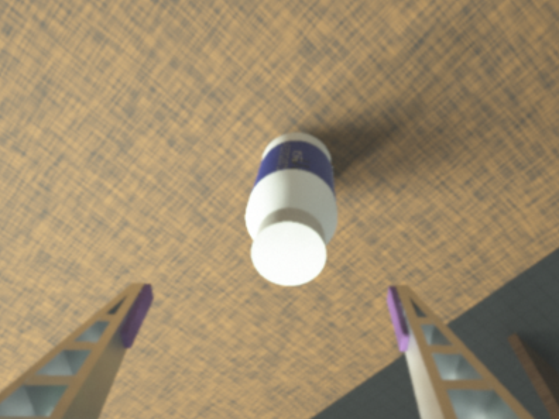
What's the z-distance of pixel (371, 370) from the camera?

33.7 centimetres.

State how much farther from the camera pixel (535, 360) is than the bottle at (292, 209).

121.4 centimetres.

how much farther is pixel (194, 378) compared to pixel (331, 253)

6.1 centimetres.

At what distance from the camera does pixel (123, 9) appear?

23.4 centimetres.

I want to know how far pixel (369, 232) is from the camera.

28.3 centimetres.

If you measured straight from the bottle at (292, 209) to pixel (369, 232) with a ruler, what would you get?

11.7 centimetres.

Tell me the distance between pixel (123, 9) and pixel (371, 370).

29.6 centimetres.

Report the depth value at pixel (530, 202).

26.6 centimetres.

